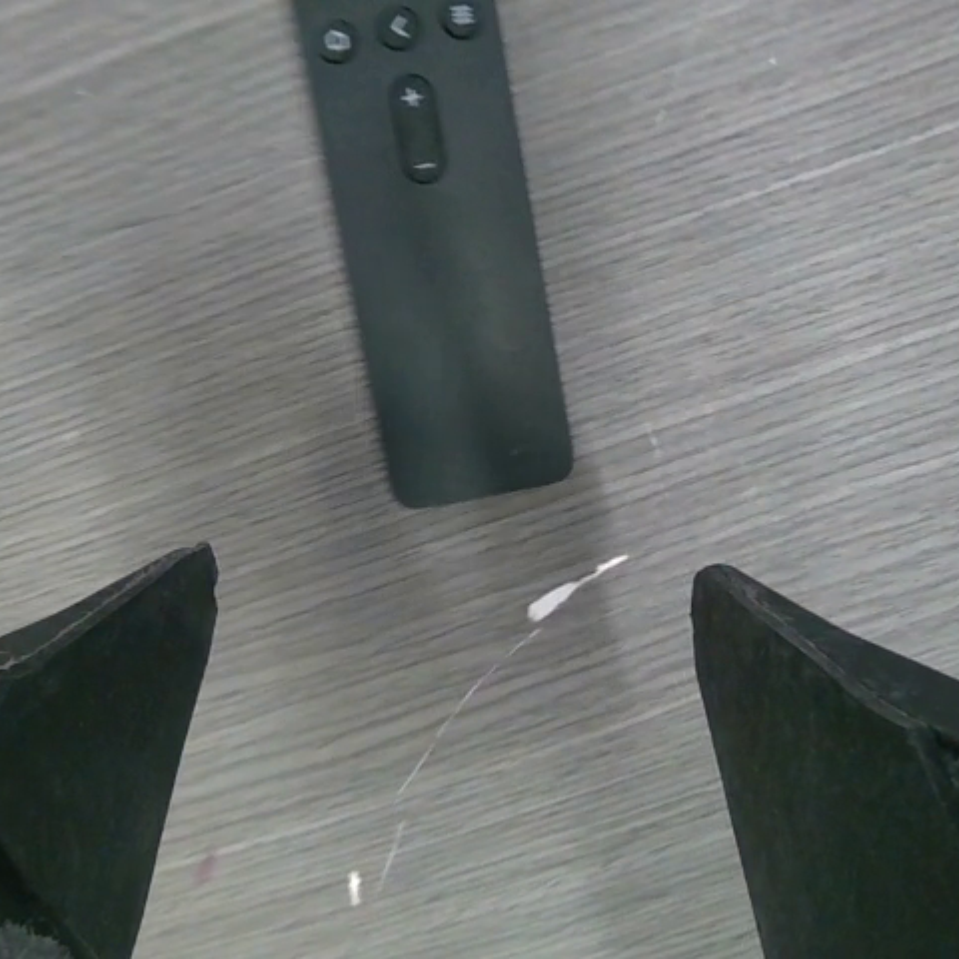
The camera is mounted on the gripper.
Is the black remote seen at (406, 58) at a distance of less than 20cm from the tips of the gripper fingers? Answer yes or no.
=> Yes
